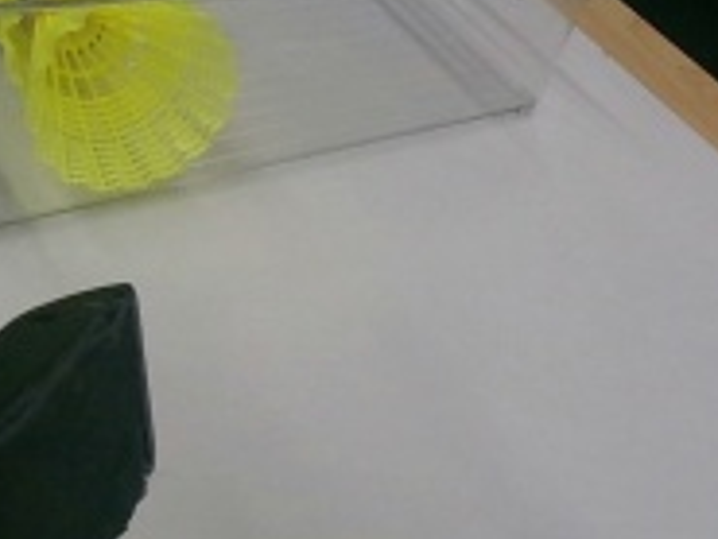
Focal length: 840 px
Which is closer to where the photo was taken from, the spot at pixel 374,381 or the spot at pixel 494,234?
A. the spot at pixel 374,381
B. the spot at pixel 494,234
A
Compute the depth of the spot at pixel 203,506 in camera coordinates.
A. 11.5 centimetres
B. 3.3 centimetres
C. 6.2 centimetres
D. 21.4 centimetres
D
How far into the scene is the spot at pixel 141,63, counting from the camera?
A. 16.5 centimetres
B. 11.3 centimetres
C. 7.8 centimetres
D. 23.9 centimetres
D
